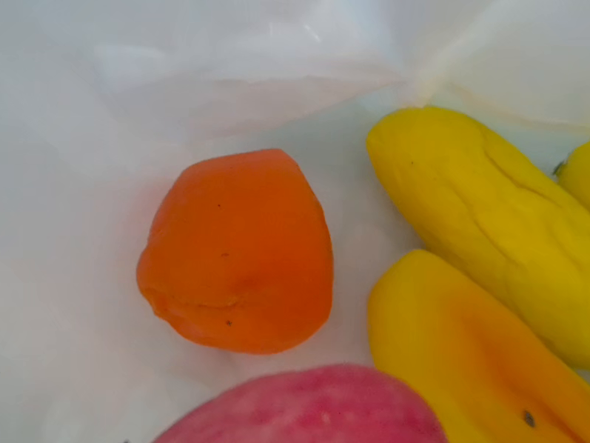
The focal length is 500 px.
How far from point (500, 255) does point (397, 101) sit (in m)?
0.104

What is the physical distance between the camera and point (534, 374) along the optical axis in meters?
0.164

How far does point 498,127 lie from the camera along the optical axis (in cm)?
24.1

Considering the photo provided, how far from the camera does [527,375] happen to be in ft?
0.536

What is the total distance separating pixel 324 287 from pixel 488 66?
151mm

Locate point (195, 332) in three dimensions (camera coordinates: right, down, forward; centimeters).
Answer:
(-3.6, 3.8, 18.4)

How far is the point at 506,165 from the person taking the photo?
0.190 meters

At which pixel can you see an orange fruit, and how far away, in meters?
[237, 255], 0.173 meters

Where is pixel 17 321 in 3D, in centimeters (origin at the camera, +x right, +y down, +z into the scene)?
(-12.9, 4.3, 22.7)

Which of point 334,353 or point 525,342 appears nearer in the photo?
point 525,342

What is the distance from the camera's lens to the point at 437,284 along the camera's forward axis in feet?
0.589

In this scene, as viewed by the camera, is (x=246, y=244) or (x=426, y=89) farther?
(x=426, y=89)

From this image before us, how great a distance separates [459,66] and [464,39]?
1.8 centimetres

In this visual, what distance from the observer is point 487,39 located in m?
0.264

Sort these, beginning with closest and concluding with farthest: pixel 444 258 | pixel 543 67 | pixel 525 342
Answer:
pixel 525 342
pixel 444 258
pixel 543 67

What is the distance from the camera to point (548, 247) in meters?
0.175

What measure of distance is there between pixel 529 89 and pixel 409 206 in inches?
3.97

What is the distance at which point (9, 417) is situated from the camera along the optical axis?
21.0 cm
